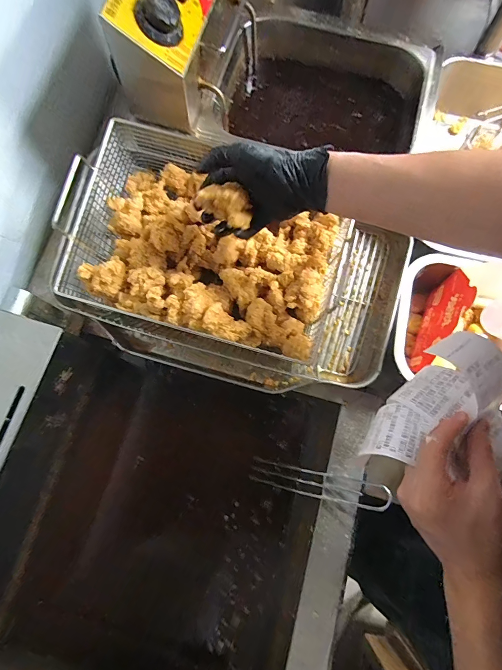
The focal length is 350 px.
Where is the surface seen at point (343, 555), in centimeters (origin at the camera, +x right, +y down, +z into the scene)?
(13.5, 31.9, 49.3)

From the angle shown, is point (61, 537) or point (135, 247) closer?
point (135, 247)

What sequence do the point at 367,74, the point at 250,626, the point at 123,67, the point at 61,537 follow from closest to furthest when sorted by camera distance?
the point at 123,67, the point at 250,626, the point at 367,74, the point at 61,537

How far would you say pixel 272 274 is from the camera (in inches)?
19.50

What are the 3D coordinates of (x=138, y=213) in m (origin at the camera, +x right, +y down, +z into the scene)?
(-0.168, -0.181, 0.526)

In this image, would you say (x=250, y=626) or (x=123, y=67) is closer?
(x=123, y=67)

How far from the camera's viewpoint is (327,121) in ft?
1.95

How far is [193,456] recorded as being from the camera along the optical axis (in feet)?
2.04

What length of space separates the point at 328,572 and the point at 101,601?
470 millimetres

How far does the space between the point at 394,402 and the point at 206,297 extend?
27.3cm

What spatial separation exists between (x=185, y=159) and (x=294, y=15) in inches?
12.37

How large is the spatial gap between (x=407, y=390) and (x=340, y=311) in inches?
9.64

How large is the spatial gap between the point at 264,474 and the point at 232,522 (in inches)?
3.86

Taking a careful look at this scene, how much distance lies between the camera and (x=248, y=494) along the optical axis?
59.0 centimetres

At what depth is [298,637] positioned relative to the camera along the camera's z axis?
0.47 meters

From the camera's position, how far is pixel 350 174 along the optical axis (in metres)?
0.34

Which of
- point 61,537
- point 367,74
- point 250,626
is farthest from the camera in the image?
point 61,537

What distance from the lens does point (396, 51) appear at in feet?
1.84

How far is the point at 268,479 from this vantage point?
582mm

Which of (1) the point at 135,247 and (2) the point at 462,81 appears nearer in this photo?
(1) the point at 135,247

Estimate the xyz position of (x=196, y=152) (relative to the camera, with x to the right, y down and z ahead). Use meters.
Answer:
(-0.079, -0.268, 0.514)

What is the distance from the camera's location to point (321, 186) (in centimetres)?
35.8

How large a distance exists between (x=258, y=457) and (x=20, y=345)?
1.302 feet
